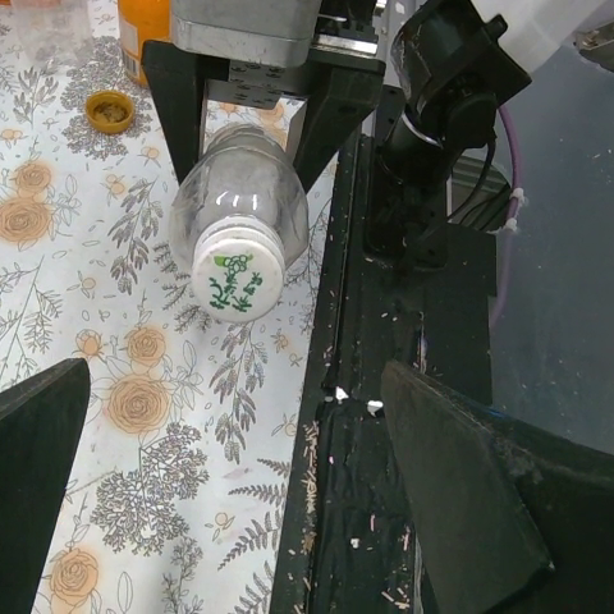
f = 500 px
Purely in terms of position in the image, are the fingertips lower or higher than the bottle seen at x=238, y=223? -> In the image, the fingertips appear lower than the bottle seen at x=238, y=223.
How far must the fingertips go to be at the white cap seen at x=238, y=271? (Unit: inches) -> Approximately 1.2 in.
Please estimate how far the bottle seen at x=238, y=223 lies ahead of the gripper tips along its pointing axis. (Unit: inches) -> Roughly 1.9 in ahead of the tips.
